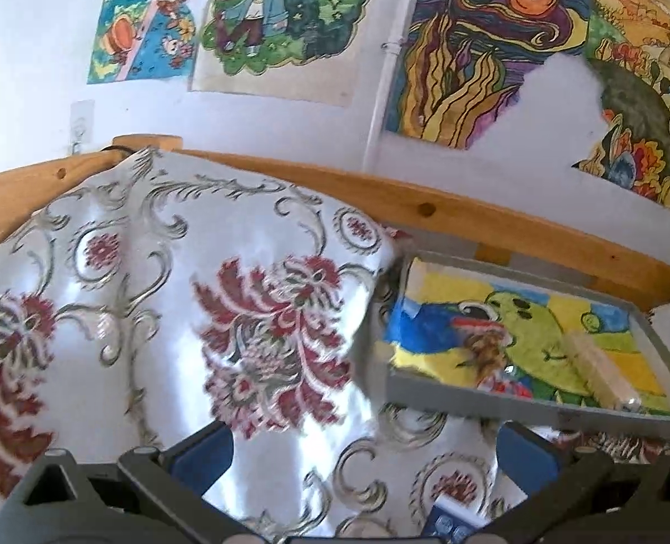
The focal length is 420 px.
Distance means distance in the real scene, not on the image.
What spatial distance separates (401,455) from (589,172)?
20.23 inches

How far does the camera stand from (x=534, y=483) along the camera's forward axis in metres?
0.09

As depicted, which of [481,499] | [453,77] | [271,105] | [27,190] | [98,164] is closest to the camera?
[481,499]

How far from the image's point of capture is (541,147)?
545 mm

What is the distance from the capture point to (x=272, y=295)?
0.37 meters

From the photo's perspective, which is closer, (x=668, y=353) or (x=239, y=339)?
(x=239, y=339)

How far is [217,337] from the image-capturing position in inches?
12.46

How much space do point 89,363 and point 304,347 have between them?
18.3cm

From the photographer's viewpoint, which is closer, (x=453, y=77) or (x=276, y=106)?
(x=453, y=77)

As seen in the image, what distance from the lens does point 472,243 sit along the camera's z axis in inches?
21.36

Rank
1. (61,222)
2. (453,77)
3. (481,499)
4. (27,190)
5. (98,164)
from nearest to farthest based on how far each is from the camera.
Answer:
(481,499) → (61,222) → (27,190) → (98,164) → (453,77)

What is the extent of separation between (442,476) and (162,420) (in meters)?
0.22

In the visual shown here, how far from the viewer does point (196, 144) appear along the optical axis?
0.63 m

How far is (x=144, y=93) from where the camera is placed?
0.62 meters

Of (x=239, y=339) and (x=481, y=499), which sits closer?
(x=481, y=499)

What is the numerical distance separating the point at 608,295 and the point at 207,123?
0.67 metres

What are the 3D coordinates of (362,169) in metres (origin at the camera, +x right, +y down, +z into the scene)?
(0.040, -0.154, 0.602)

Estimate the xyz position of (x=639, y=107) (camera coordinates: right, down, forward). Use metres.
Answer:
(0.468, -0.282, 0.483)

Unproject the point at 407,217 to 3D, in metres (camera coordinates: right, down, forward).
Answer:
(0.096, -0.074, 0.547)

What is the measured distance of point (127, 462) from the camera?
81mm

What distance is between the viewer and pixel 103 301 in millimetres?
310

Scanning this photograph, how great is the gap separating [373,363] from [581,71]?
53.0 centimetres

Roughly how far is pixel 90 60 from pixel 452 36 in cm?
64.2
